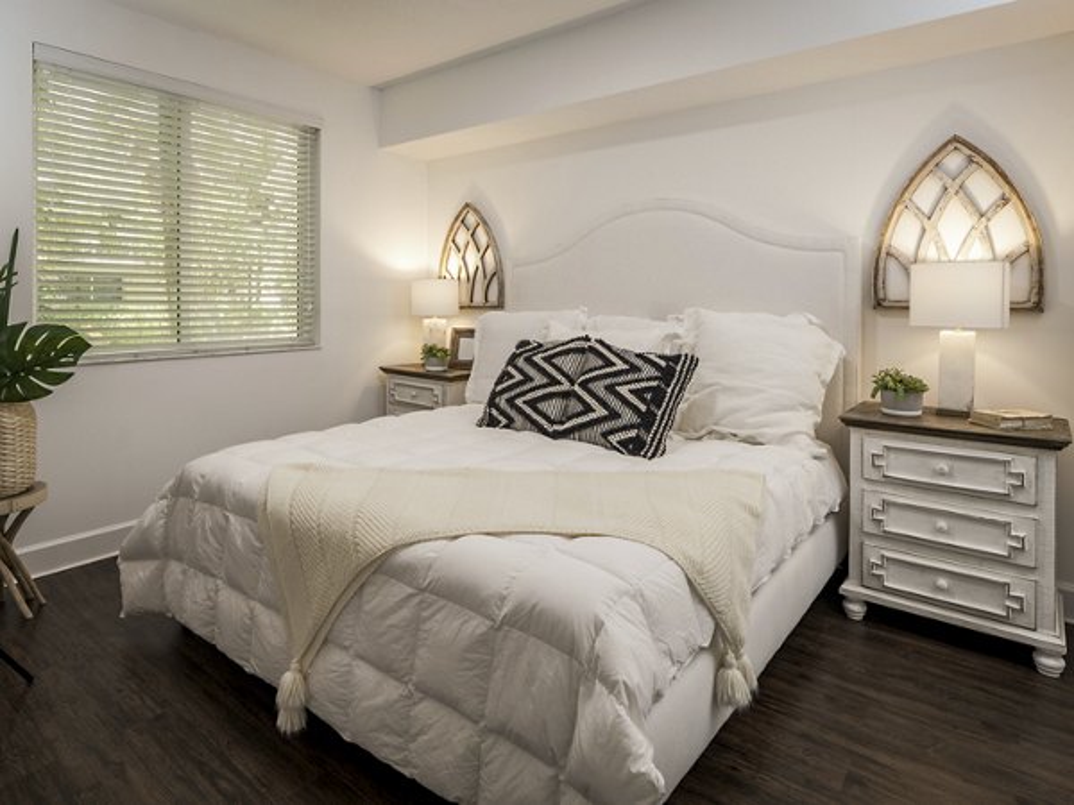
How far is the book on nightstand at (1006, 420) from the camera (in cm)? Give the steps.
Edge pixels: (970, 419), (1053, 419)
Actual size ≈ 27.8 cm
Apparent size = 1053 - 970 = 83 px
Focal length ≈ 680 px
Depth = focal length × actual size / apparent size = 680 × 27.8 / 83 = 227.8 cm
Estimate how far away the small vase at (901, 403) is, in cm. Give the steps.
Edge pixels: (879, 402), (923, 405)
Actual size ≈ 16.1 cm
Apparent size = √((923 - 879)² + (405 - 402)²) = 44 px
Depth = focal length × actual size / apparent size = 680 × 16.1 / 44 = 248.8 cm
